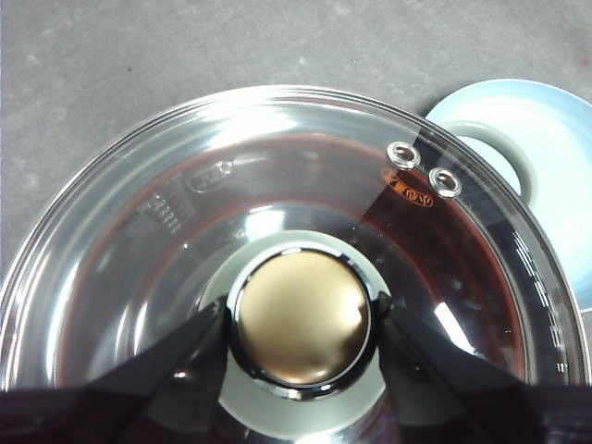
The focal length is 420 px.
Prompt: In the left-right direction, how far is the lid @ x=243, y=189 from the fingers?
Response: For the lid @ x=243, y=189: 0.03 meters to the left.

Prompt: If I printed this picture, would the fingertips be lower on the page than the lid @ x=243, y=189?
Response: Yes.

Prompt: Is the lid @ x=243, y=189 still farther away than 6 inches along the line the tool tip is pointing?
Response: No

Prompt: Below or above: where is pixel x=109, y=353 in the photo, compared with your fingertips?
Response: In the photo, pixel x=109, y=353 is below the fingertips.

